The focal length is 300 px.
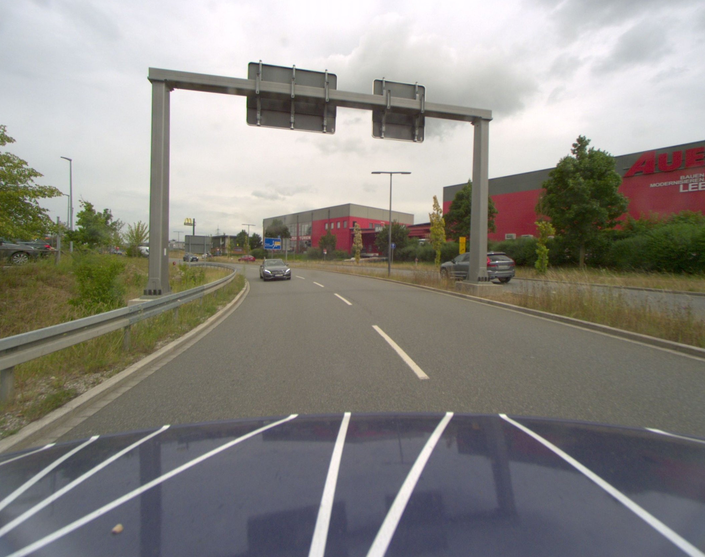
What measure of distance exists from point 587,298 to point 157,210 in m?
11.7

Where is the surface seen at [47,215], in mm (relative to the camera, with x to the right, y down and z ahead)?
(-10059, -2083, 9712)

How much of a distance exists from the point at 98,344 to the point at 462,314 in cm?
766

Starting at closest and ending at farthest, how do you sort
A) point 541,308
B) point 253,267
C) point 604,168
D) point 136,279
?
point 541,308
point 604,168
point 136,279
point 253,267

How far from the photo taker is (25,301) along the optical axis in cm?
986

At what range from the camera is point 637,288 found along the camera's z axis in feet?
39.3

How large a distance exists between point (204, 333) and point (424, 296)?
7648 mm

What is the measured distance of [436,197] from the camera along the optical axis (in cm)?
2706

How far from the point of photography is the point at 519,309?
320 inches

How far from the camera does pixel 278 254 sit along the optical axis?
79081 mm

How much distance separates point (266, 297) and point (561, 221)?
21026mm

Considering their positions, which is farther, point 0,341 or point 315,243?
point 315,243

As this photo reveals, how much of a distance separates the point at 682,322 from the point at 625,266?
748 inches

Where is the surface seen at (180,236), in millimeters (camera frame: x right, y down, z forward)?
(-5895, -1462, 10208)

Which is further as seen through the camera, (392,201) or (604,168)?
(604,168)

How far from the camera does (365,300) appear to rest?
11.1 m

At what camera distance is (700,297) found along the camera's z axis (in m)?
9.70

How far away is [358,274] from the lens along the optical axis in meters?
23.2

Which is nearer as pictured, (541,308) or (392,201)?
(541,308)

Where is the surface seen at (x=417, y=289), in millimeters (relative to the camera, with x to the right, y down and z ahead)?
(2895, 484, 13560)

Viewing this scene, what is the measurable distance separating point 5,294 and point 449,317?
13930 mm

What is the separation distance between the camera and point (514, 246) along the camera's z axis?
91.0 ft

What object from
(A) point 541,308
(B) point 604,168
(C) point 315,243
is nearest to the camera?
(A) point 541,308
